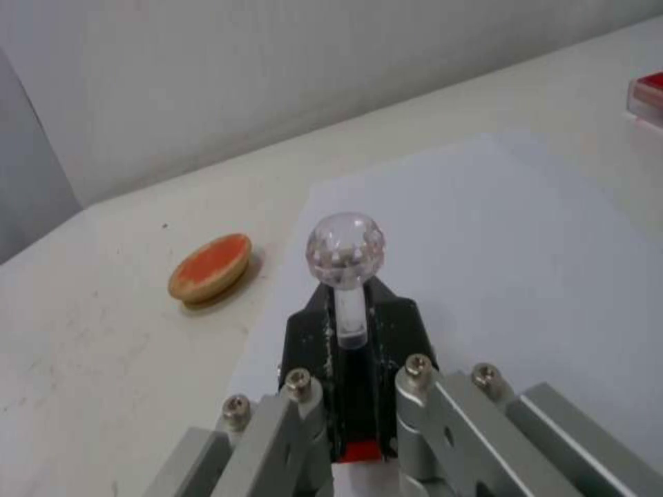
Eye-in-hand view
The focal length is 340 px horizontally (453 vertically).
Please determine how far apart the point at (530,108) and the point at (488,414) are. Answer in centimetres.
35.2 cm
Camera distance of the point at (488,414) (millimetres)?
69 mm
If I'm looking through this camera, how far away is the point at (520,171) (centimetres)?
25.8 cm
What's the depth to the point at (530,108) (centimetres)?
34.4 cm
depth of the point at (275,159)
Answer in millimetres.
506 mm
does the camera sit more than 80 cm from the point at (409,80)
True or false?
false
